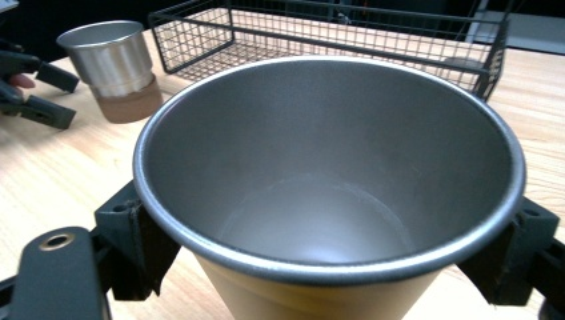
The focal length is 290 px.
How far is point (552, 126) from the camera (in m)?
0.273
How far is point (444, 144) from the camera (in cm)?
8.5
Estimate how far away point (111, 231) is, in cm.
6.6
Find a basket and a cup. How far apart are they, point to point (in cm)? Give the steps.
Basket: pixel (293, 24), depth ≈ 55.2 cm
Cup: pixel (104, 46), depth ≈ 26.1 cm
Offset in the image plane ≈ 24.0 cm
Depth offset = 55.2 − 26.1 = 29.1 cm
Total distance = √(offset in the image plane² + depth offset²) = √(24.0² + 29.1²) = 37.7 cm
